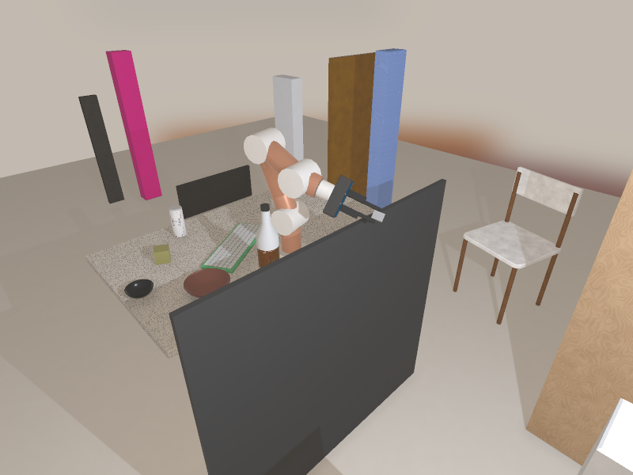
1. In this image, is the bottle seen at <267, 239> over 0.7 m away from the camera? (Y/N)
Y
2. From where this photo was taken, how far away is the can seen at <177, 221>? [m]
1.69 m
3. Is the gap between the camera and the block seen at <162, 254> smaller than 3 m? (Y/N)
Y
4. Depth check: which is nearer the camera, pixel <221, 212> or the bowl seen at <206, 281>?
the bowl seen at <206, 281>
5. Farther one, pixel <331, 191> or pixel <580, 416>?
pixel <580, 416>
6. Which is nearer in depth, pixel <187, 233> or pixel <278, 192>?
pixel <278, 192>
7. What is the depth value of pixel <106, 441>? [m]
1.90 m
